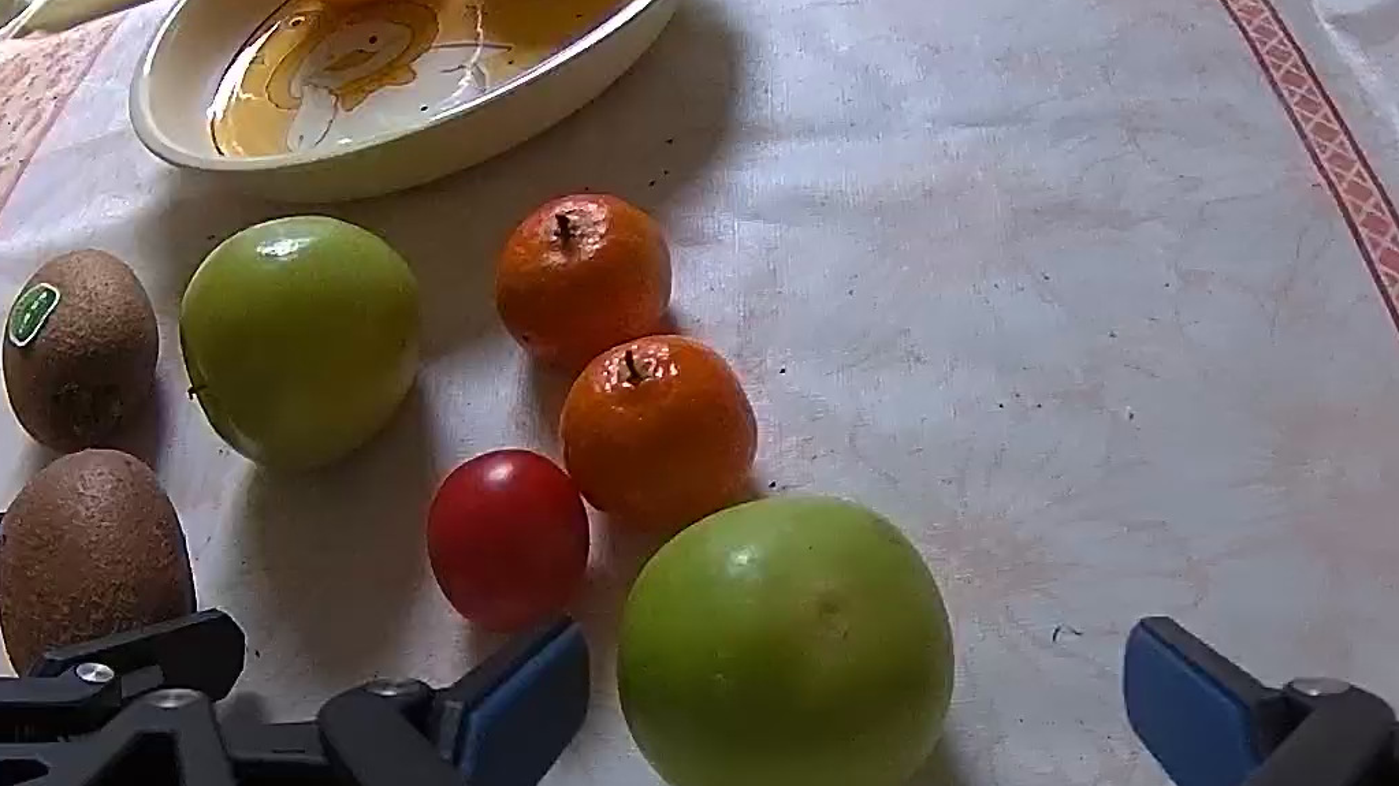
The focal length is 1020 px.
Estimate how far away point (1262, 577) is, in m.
0.18
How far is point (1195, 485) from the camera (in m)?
0.20
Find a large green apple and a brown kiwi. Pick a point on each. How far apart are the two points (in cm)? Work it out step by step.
Large green apple: at (784, 663), depth ≈ 13.3 cm
Brown kiwi: at (78, 356), depth ≈ 19.5 cm
Offset in the image plane ≈ 18.2 cm
Depth offset = 19.5 − 13.3 = 6.2 cm
Distance = √(offset in the image plane² + depth offset²) = √(18.2² + 6.2²) = 19.2 cm
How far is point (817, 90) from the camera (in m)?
0.28
